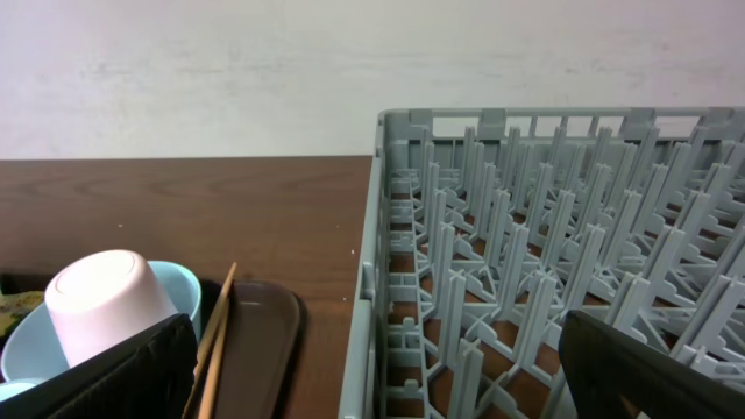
L/R offset to the small light-blue bowl at (32, 360) from the tips? Report lengths in centimetres.
Answer: left 22.8 centimeters
L/R offset to the tray at (588, 234) from the tips? Report lengths in centimetres.
Answer: right 15.5 centimeters
L/R offset to the pale round cup at (107, 300) from the tips? Report lengths in centimetres.
Answer: left 15.9 centimeters
How far past the fingertips, in the pointing direction, is the small light-blue bowl at (32, 360)? Report lengths in centimetres.
Answer: 11.3 centimeters
How far away along the pointing direction is the pale round cup at (107, 300) from the gripper fingertips? Report lengths in centimetres.
Answer: 10.9 centimeters
In the wrist image, what vertical offset does the small light-blue bowl at (32, 360) have from the end effector's pointing axis? Report lengths in centimetres.
Answer: down 12.7 centimeters
